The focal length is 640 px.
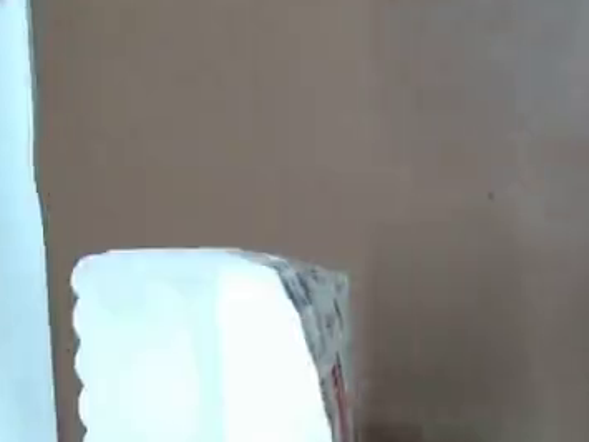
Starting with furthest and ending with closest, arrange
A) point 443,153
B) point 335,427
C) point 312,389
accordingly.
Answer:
point 443,153 → point 312,389 → point 335,427

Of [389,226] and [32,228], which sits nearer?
[389,226]

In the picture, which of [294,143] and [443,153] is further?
[294,143]

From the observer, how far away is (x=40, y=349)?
19.44 inches

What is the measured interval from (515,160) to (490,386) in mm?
121

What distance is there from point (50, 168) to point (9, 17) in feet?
0.330

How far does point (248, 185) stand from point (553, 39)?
0.612ft

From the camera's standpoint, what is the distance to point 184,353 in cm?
18.6

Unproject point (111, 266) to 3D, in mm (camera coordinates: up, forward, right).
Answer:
(-13, 186, -50)

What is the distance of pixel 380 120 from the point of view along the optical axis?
0.345 m

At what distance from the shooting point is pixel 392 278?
352 millimetres

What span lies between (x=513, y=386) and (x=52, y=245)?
1.061 feet

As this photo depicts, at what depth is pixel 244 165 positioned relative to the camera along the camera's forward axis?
0.388 m

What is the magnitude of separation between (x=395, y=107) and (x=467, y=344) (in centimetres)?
13.3

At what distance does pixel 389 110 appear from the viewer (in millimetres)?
342

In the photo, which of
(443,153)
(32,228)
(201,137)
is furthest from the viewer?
(32,228)

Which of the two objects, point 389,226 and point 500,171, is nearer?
point 500,171

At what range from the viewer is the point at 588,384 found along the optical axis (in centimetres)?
30.7

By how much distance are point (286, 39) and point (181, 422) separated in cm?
24.0

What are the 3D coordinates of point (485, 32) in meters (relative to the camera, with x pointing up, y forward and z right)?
(0.093, 0.314, 0.094)

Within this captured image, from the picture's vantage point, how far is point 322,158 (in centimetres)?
36.4

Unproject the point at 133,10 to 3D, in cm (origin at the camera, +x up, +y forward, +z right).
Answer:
(12.5, 41.2, -9.4)

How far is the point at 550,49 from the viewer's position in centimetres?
30.0
